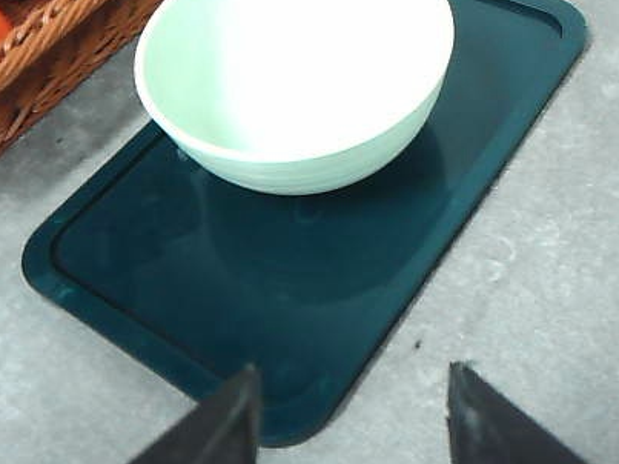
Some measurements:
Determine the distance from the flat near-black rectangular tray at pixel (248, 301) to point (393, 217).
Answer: 7.4 cm.
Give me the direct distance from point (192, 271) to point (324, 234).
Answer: 6.0 cm.
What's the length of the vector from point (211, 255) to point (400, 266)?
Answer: 8.4 cm.
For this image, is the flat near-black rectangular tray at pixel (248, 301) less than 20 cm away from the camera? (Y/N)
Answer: N.
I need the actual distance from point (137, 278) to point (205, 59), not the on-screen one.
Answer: 10.6 cm.
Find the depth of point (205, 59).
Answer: 32.8 cm.
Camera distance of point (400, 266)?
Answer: 29.2 cm.
